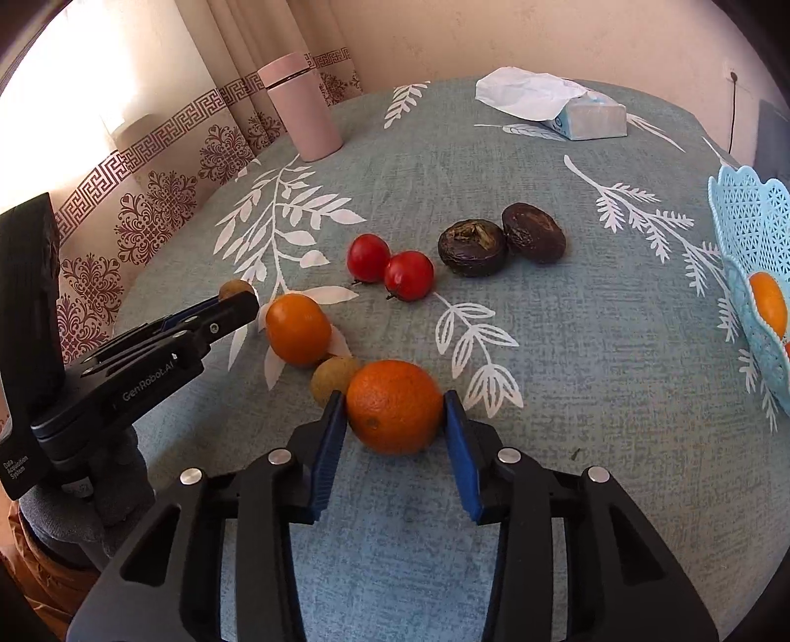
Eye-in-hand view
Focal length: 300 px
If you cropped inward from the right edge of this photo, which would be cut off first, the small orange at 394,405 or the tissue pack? The tissue pack
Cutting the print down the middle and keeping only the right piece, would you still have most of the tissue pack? Yes
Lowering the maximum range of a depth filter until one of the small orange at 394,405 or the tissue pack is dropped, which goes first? The tissue pack
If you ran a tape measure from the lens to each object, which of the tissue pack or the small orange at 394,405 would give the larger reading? The tissue pack
